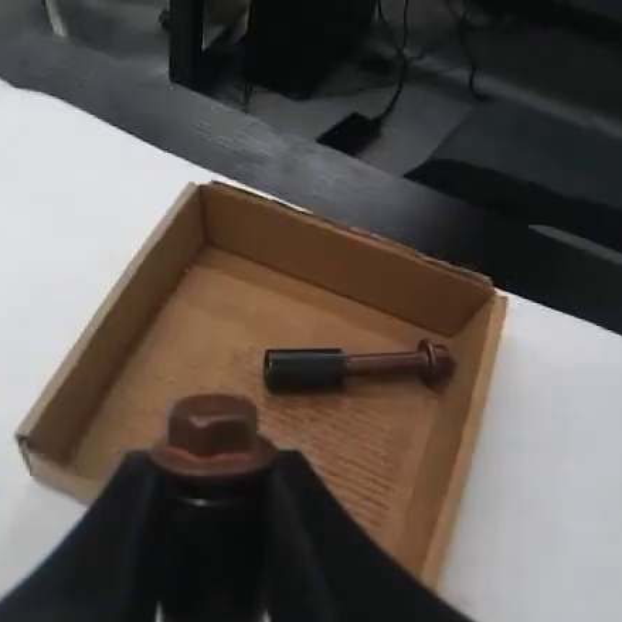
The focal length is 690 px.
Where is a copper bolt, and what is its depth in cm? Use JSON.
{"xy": [213, 439], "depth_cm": 10.5}
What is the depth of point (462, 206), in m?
0.395
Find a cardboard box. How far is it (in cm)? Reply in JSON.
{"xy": [241, 275], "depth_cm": 35.2}
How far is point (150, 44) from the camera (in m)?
1.619
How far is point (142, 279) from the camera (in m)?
0.309
